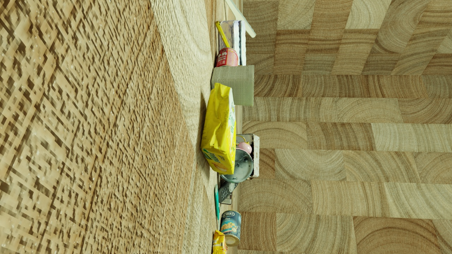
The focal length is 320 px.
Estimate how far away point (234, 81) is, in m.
0.850
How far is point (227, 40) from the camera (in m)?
0.977
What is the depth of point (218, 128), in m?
0.755
